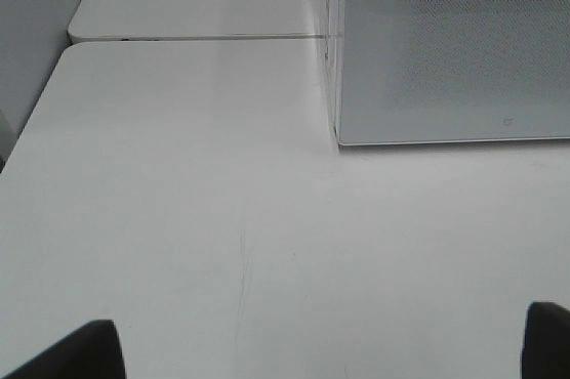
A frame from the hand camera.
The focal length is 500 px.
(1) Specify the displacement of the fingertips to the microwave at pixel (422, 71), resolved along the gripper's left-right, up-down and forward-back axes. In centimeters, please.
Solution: Right: 9.3 centimeters, up: 3.8 centimeters and forward: 37.6 centimeters.
